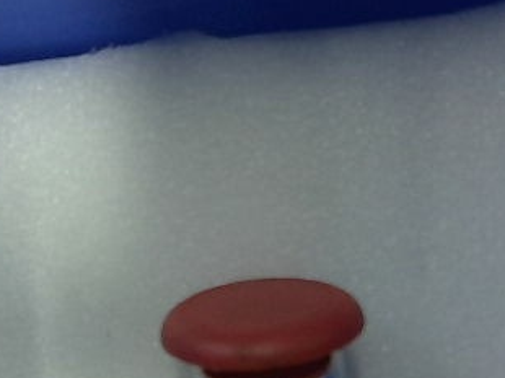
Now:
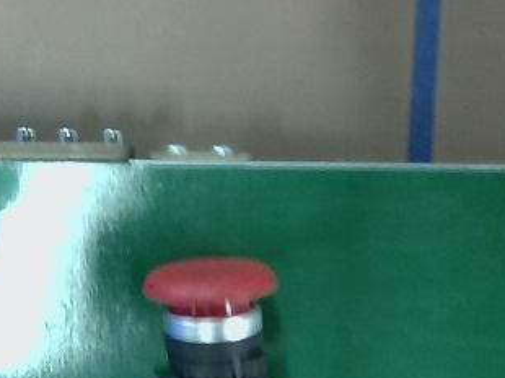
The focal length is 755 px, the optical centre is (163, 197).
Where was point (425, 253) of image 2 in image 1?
out of view
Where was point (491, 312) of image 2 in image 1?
out of view
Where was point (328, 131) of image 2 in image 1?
out of view
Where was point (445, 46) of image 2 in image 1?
out of view
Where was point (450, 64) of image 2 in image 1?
out of view
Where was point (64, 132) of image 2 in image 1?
out of view
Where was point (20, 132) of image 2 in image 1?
out of view
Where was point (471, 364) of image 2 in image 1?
out of view
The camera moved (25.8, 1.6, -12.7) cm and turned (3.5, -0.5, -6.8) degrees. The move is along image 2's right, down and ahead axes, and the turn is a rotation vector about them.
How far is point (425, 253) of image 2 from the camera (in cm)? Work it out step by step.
In image 1: out of view, so can't triangulate
Estimated depth ≈ 24.4 cm
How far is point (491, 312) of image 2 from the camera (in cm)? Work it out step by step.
In image 1: out of view, so can't triangulate
Estimated depth ≈ 24.4 cm
